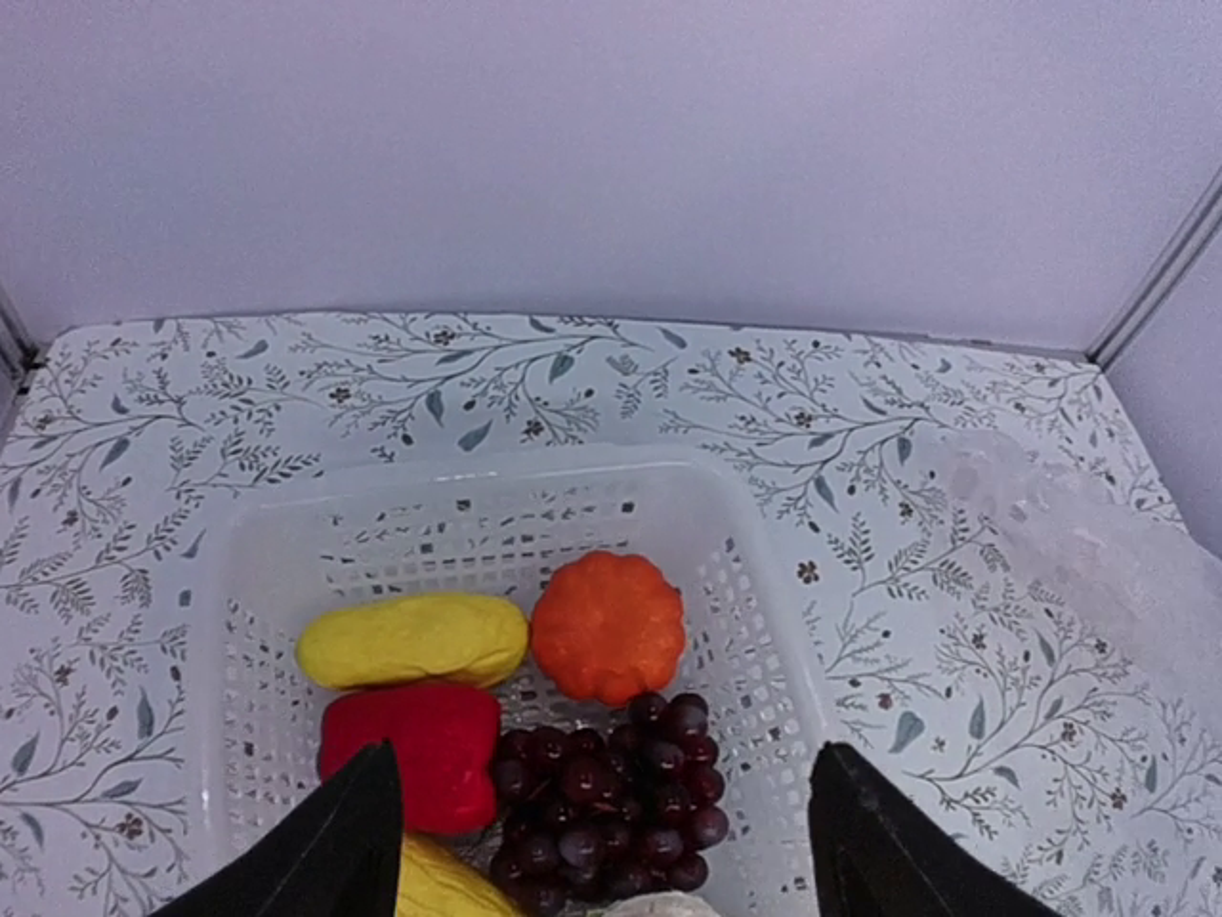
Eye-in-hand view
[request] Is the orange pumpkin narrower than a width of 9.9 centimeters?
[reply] yes
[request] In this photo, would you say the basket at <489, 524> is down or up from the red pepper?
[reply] up
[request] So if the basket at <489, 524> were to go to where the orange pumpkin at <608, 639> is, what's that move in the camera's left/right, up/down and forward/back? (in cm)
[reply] right: 5.8, down: 5.4, back: 1.1
